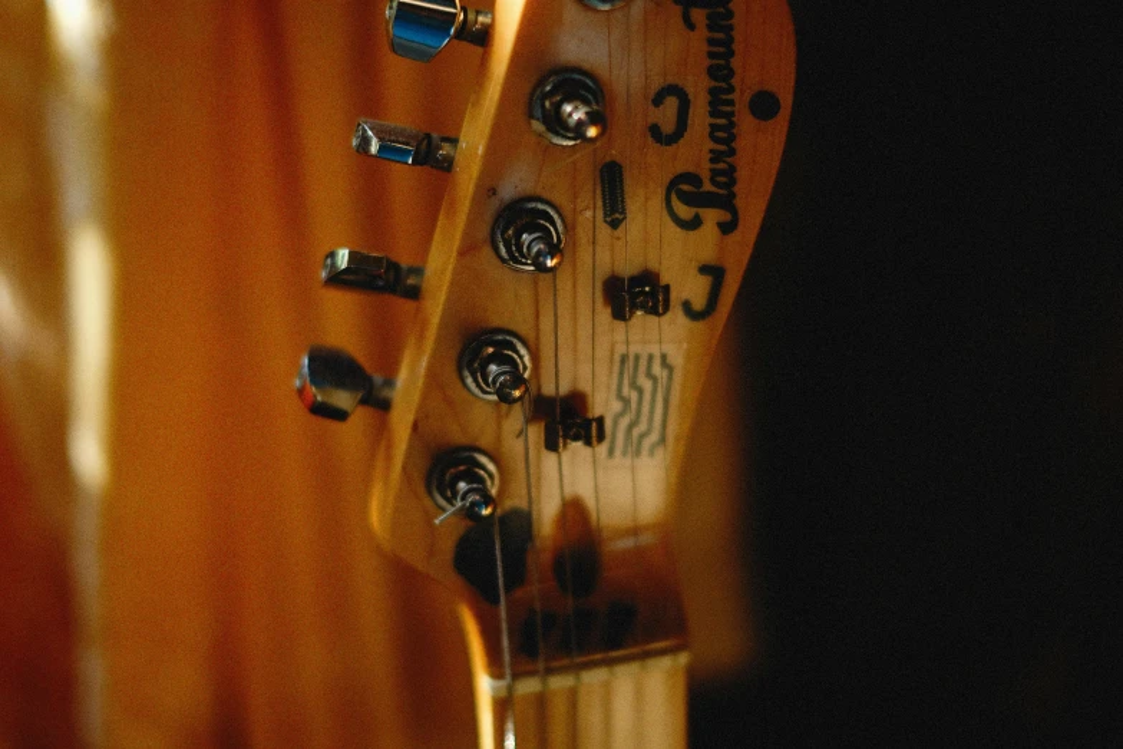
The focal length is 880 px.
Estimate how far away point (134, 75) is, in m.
0.209
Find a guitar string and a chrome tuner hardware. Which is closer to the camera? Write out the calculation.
Guitar string: at (565, 533), depth: about 18.5 cm
Chrome tuner hardware: at (403, 145), depth: about 15.6 cm
Depths: 15.6 < 18.5
Answer: chrome tuner hardware
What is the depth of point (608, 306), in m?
0.173
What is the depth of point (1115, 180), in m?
0.252
